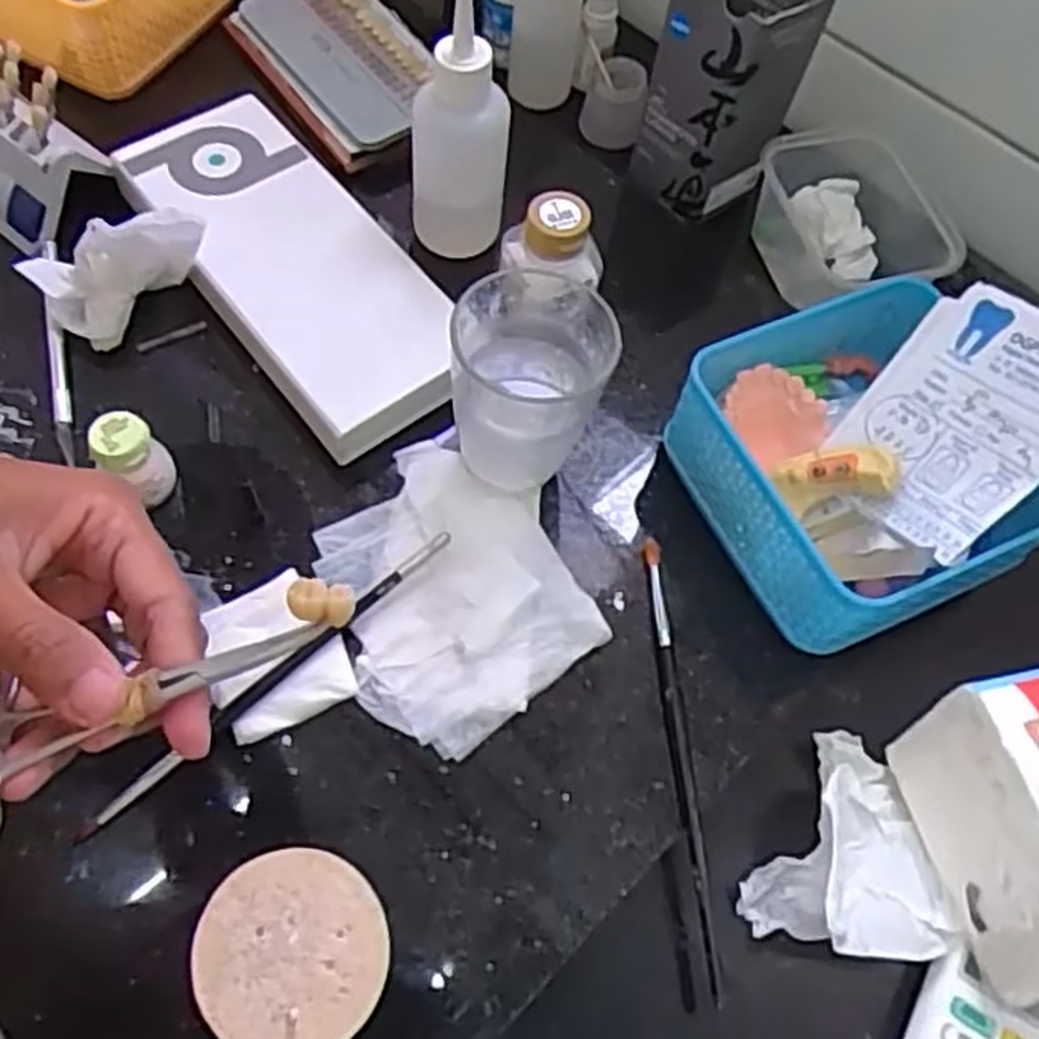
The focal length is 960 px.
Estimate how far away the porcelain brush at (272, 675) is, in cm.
39.7
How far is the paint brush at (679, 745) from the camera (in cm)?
39.4
